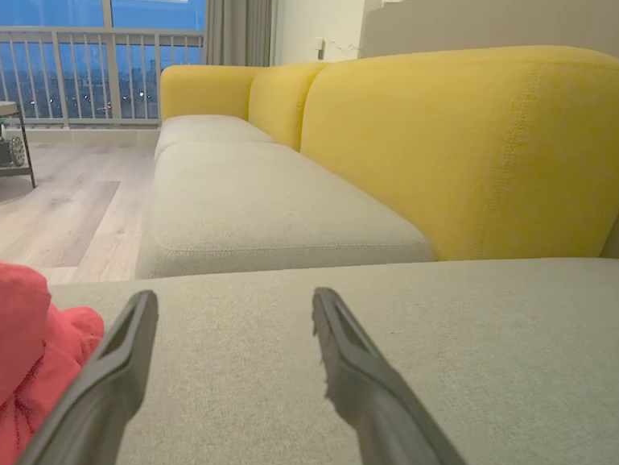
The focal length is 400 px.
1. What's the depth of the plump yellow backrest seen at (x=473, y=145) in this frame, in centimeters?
Estimated at 73.2 centimeters.
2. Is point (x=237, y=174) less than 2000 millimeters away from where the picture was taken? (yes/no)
yes
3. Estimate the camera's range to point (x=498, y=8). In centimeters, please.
Approximately 107.3 centimeters.
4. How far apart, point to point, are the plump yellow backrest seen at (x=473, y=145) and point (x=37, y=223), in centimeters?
151.7 centimeters
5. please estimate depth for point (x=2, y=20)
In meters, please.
2.597 meters from the camera.
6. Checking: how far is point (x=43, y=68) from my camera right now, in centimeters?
The depth is 279.0 centimeters.
